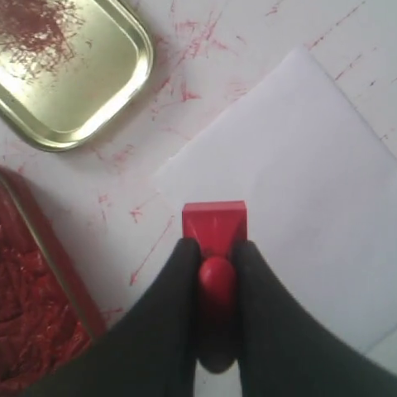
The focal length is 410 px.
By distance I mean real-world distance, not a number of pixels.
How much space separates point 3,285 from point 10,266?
11 mm

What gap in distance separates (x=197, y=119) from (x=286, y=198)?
0.065 meters

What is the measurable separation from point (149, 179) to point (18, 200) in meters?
0.065

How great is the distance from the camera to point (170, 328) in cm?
8.5

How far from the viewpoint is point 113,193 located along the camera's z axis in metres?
0.222

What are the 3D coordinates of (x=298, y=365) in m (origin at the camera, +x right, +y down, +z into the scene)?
(0.015, 0.026, 0.064)

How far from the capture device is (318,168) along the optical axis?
0.719ft

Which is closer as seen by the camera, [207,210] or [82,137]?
[207,210]

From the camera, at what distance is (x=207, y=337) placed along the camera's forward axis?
10.8 centimetres

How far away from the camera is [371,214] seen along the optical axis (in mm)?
219

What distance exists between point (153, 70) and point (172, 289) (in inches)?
6.08

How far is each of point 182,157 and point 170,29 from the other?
7.0 cm

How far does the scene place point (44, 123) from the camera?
0.724ft

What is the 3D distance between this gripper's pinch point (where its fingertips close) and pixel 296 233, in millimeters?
110

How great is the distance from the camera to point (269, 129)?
0.722 feet

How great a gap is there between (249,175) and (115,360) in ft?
0.522

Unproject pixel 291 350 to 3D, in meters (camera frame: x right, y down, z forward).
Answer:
(0.015, 0.025, 0.069)

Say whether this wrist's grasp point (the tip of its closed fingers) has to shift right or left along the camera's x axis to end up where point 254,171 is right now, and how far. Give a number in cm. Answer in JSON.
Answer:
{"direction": "right", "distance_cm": 2.6}

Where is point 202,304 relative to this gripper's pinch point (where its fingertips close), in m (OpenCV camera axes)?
(-0.003, 0.001, -0.014)

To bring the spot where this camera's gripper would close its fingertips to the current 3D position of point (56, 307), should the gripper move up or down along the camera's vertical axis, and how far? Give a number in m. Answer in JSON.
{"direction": "down", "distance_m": 0.030}

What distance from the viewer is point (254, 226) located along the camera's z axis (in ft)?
0.722

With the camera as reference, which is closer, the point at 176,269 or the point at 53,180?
the point at 176,269

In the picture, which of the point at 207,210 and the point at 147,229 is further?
the point at 147,229

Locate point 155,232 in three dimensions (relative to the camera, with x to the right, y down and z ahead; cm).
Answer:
(-2.3, 1.8, 22.1)

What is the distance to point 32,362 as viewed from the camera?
8.74 inches
